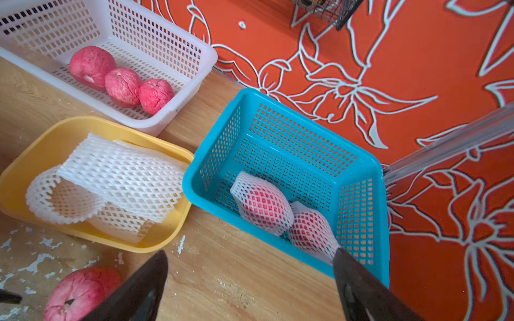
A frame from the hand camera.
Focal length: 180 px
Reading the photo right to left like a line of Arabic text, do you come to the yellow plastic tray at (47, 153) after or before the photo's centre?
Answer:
After
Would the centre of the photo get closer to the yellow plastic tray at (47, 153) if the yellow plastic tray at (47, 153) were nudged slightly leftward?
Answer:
No
